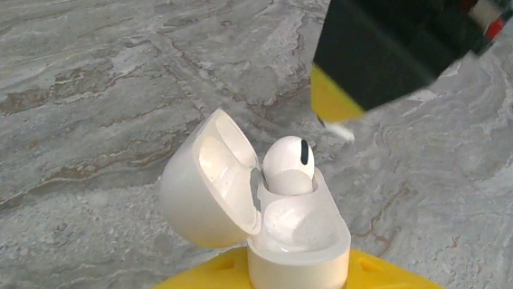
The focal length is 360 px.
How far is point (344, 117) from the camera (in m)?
0.18
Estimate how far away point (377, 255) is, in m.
0.23
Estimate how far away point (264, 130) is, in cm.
29.9
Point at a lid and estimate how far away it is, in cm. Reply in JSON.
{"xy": [207, 206], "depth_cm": 6.0}
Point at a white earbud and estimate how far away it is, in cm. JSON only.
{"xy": [289, 160], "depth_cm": 9.5}
